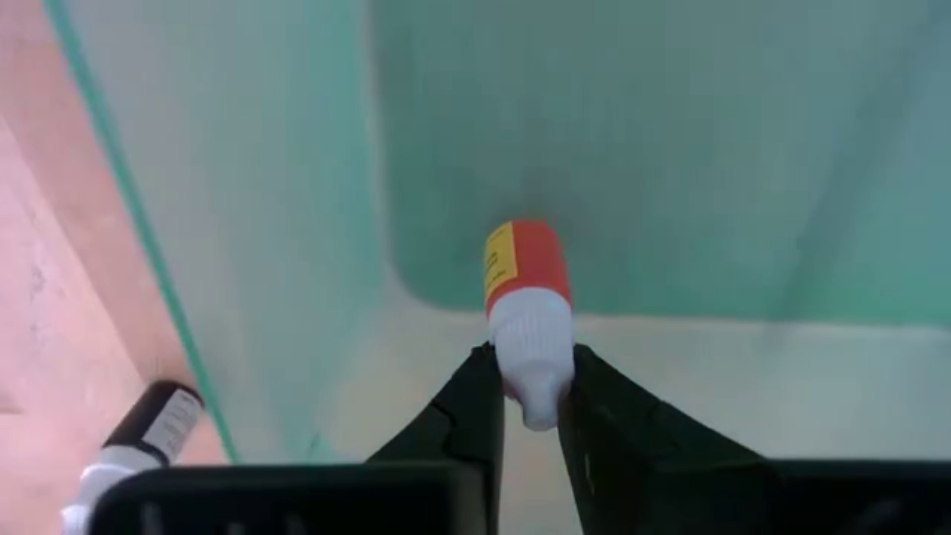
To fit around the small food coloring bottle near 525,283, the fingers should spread 1.6 centimetres.
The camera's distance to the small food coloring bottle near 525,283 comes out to 9.7 centimetres.
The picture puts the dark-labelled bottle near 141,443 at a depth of 14.0 centimetres.
